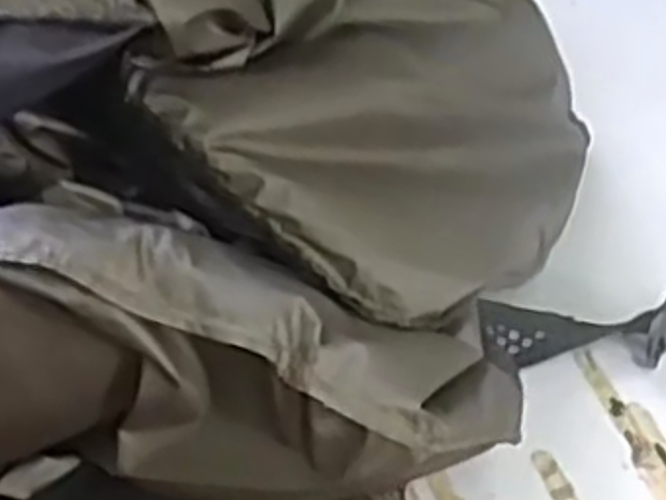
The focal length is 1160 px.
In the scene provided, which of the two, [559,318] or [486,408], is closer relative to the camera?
[486,408]

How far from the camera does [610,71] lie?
65.6 cm

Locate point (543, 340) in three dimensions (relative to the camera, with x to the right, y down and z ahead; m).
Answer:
(0.098, 0.042, 0.533)

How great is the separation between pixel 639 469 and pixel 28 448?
252mm

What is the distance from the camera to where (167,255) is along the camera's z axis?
0.37m

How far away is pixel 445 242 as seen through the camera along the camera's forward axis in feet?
1.47

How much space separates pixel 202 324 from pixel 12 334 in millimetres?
64

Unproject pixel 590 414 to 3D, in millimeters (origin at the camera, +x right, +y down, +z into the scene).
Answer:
(115, 74, 509)

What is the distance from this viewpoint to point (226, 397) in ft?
1.33

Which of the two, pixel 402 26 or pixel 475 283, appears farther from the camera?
pixel 402 26

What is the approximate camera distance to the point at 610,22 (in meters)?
0.69

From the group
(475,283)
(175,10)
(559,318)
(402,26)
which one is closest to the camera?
(175,10)

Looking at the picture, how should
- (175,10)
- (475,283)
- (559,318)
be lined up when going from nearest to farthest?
(175,10), (475,283), (559,318)

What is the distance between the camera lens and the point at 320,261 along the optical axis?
41.5 cm

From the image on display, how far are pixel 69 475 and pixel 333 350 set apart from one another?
134 millimetres

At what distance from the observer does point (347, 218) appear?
0.43m

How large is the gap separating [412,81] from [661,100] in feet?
0.74

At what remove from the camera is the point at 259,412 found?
396 mm

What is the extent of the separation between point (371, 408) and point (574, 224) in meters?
0.25

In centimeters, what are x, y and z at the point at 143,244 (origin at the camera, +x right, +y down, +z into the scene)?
(-5.9, -0.2, 37.4)

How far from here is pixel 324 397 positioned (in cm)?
36.8

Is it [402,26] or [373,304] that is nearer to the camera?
[373,304]

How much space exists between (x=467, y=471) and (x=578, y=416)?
59 millimetres
